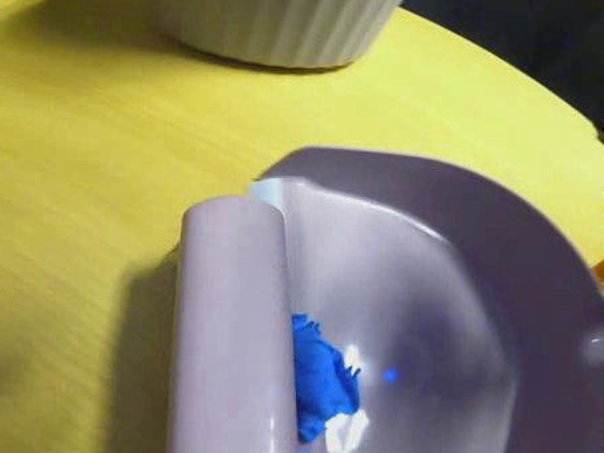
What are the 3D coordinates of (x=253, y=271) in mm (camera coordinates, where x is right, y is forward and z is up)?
(-15, 134, -16)

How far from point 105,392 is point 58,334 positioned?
36 millimetres

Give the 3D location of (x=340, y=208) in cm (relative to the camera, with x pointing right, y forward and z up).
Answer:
(2.0, 22.0, 1.1)

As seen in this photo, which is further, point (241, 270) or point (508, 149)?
point (508, 149)

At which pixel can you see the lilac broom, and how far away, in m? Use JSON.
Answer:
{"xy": [229, 375], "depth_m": 0.108}

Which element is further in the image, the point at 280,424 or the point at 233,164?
the point at 233,164

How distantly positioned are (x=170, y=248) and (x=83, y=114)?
11.9cm

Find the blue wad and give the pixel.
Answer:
[323, 375]

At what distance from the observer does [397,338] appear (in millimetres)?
190

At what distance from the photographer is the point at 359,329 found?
188mm

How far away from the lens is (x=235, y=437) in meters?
0.097

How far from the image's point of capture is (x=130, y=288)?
175mm

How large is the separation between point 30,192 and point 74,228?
3.8 centimetres

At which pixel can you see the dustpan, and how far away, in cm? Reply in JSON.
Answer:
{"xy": [454, 362], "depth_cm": 18.8}

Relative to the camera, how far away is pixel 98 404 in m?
0.143

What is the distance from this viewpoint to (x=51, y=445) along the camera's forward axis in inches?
4.99

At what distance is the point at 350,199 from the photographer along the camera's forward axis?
0.736 feet

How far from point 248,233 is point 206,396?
2.49 inches

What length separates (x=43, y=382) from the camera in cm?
14.1

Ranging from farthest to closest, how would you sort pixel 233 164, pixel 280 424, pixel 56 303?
pixel 233 164, pixel 56 303, pixel 280 424
